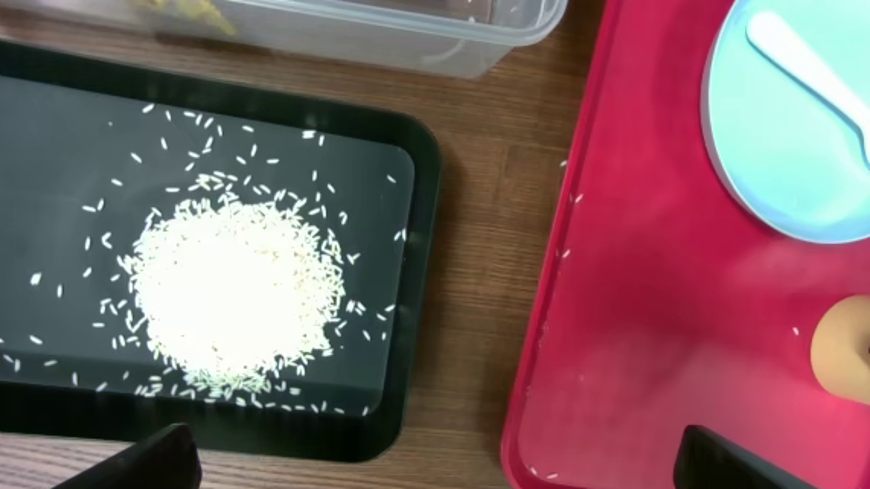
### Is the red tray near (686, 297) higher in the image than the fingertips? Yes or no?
Yes.

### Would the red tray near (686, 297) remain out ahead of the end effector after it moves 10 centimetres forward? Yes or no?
yes

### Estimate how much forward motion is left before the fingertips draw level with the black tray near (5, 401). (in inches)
5.5 inches.

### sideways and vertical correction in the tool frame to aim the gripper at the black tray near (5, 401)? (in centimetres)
The gripper should go 24.0 centimetres left and 10.9 centimetres down.

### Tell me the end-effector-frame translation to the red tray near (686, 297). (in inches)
The hand-frame displacement from the fingertips to the red tray near (686, 297) is 6.4 inches right, 3.3 inches down and 8.5 inches forward.

